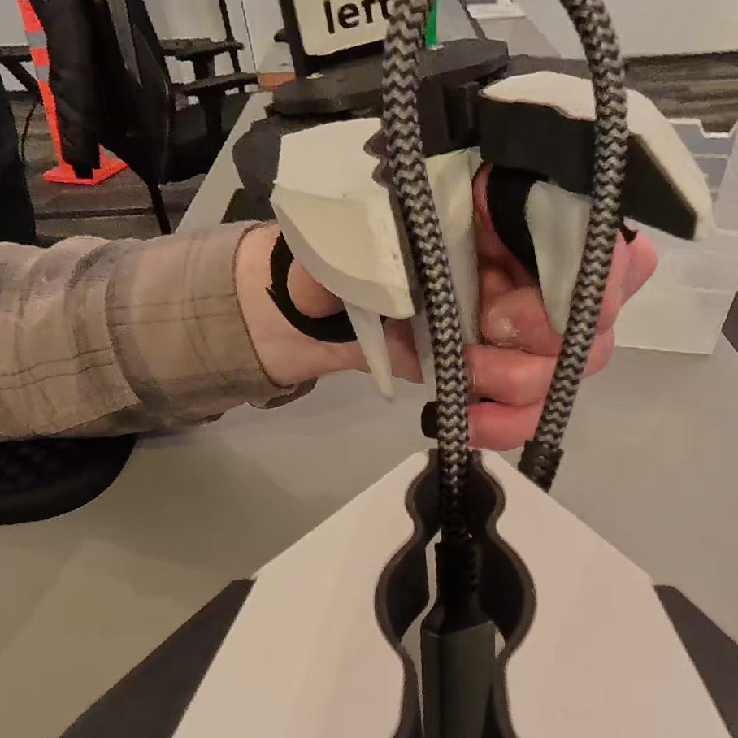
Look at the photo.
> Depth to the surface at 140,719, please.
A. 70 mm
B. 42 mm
A
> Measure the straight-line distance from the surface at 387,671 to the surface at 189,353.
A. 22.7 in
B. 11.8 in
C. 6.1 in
B
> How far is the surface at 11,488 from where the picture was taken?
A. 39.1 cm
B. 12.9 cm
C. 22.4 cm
A
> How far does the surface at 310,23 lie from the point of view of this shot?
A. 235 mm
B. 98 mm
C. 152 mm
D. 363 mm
A
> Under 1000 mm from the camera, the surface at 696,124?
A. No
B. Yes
B
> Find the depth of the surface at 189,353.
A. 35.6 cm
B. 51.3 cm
A
